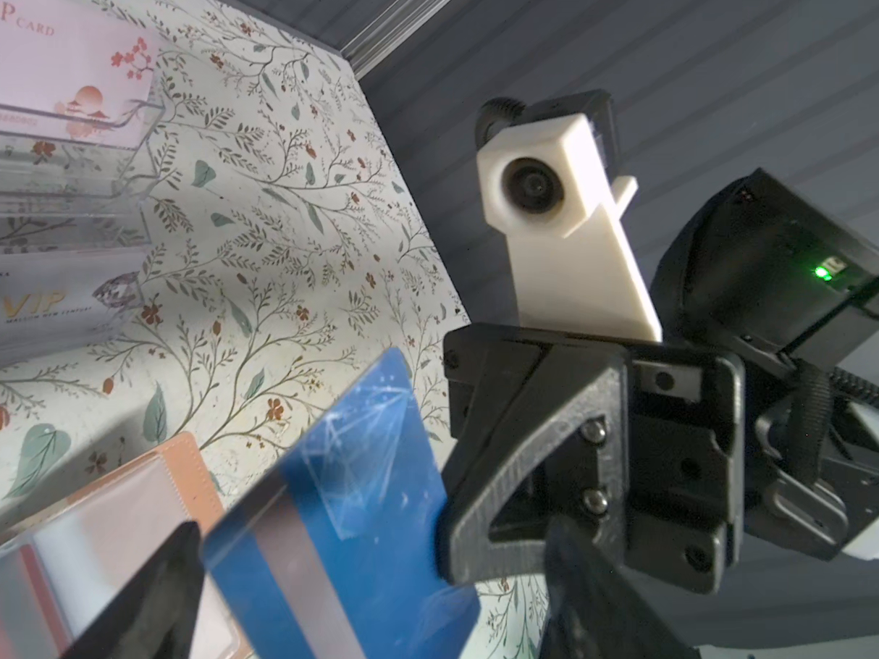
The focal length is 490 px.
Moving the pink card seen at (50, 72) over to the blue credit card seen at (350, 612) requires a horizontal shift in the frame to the right.
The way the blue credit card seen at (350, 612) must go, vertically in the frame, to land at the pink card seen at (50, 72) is up.
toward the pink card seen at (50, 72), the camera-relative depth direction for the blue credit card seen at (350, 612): farther
